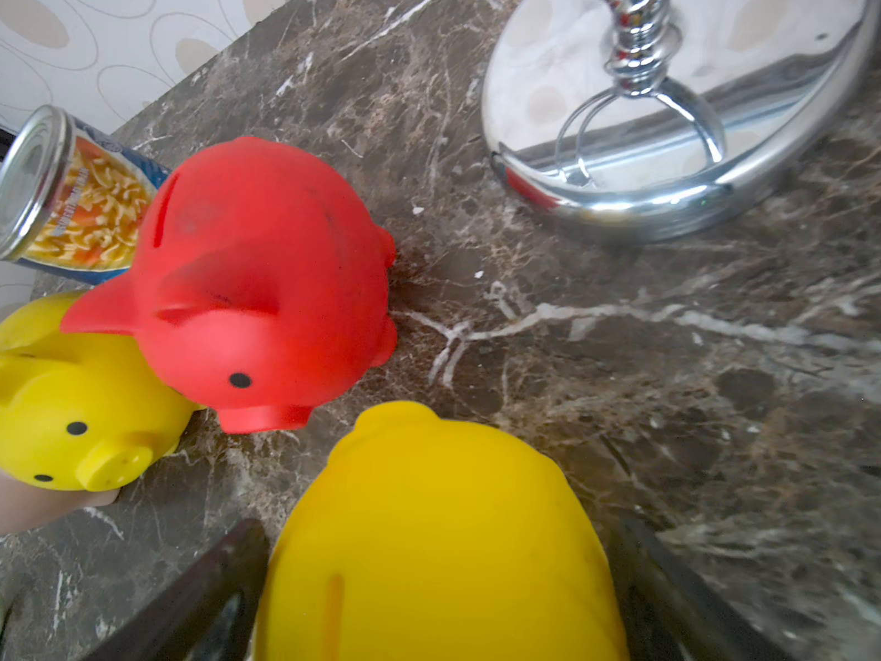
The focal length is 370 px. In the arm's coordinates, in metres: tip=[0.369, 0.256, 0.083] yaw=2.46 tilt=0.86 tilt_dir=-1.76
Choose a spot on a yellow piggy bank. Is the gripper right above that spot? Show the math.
Yellow piggy bank: pixel (72, 419)
Going straight down, the gripper lands at: (523, 500)
Offset right in the picture ≈ -0.205 m
Offset up in the picture ≈ 0.029 m
Picture right, in the arm's axes = (cos(yaw), sin(yaw)) = (cos(2.46), sin(2.46)) = (-0.777, 0.630)
Picture up, in the arm's axes = (-sin(yaw), cos(yaw)) = (-0.630, -0.777)
Move = offset right · picture right + offset up · picture up = -0.205 · (-0.777, 0.630) + 0.029 · (-0.630, -0.777) = (0.141, -0.152) m
Target = tip + move = (0.369, 0.256) + (0.141, -0.152) = (0.510, 0.104) m
Distance to move = √(0.141² + (-0.152)²) = 0.207 m
Lined up (within 0.02 m)? 0.207 ≥ 0.02, so no
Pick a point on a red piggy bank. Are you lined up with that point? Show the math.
Red piggy bank: pixel (250, 296)
Going straight down, the gripper lands at: (523, 500)
Offset right in the picture ≈ -0.058 m
Offset up in the picture ≈ 0.064 m
Picture right, in the arm's axes = (cos(yaw), sin(yaw)) = (cos(2.46), sin(2.46)) = (-0.777, 0.630)
Picture up, in the arm's axes = (-sin(yaw), cos(yaw)) = (-0.630, -0.777)
Move = offset right · picture right + offset up · picture up = -0.058 · (-0.777, 0.630) + 0.064 · (-0.630, -0.777) = (0.005, -0.086) m
Target = tip + move = (0.369, 0.256) + (0.005, -0.086) = (0.374, 0.170) m
Distance to move = √(0.005² + (-0.086)²) = 0.086 m
Lined up (within 0.02 m)? 0.086 ≥ 0.02, so no
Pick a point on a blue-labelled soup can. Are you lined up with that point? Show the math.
Blue-labelled soup can: pixel (76, 187)
Going straight down, the gripper lands at: (523, 500)
Offset right in the picture ≈ -0.197 m
Offset up in the picture ≈ 0.138 m
Picture right, in the arm's axes = (cos(yaw), sin(yaw)) = (cos(2.46), sin(2.46)) = (-0.777, 0.630)
Picture up, in the arm's axes = (-sin(yaw), cos(yaw)) = (-0.630, -0.777)
Move = offset right · picture right + offset up · picture up = -0.197 · (-0.777, 0.630) + 0.138 · (-0.630, -0.777) = (0.066, -0.231) m
Target = tip + move = (0.369, 0.256) + (0.066, -0.231) = (0.435, 0.025) m
Distance to move = √(0.066² + (-0.231)²) = 0.240 m
Lined up (within 0.02 m)? 0.240 ≥ 0.02, so no
